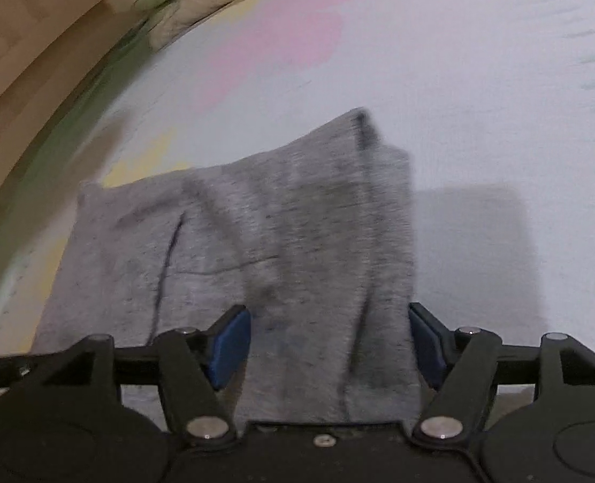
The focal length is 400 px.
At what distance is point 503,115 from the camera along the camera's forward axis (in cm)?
18.5

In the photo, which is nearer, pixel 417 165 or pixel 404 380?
pixel 404 380

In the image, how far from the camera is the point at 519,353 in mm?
81

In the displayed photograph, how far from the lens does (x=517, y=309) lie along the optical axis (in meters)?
0.131

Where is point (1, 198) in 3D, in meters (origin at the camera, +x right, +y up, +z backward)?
(-0.693, 0.092, -0.745)

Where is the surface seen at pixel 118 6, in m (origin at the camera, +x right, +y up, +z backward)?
(-0.389, 0.489, -0.680)

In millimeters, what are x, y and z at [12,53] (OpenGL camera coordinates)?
(-714, 448, -717)

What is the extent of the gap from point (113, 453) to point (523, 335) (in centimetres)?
13.2

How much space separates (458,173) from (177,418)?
16.6 centimetres

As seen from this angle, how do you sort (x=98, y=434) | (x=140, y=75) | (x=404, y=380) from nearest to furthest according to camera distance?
1. (x=98, y=434)
2. (x=404, y=380)
3. (x=140, y=75)

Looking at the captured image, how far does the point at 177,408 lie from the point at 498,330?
0.381 ft

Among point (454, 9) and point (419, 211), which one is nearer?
point (419, 211)

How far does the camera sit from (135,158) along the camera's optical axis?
0.434 meters

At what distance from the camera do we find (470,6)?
0.257m

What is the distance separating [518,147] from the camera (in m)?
0.169

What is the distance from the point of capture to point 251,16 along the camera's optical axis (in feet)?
1.717

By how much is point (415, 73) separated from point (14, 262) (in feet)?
2.089

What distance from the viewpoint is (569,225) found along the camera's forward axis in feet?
0.444

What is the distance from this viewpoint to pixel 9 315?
433mm

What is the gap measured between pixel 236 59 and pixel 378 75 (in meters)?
0.236

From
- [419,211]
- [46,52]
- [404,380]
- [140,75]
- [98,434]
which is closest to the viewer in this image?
[98,434]

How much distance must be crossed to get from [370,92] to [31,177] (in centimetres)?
86.0

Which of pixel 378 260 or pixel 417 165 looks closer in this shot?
pixel 378 260
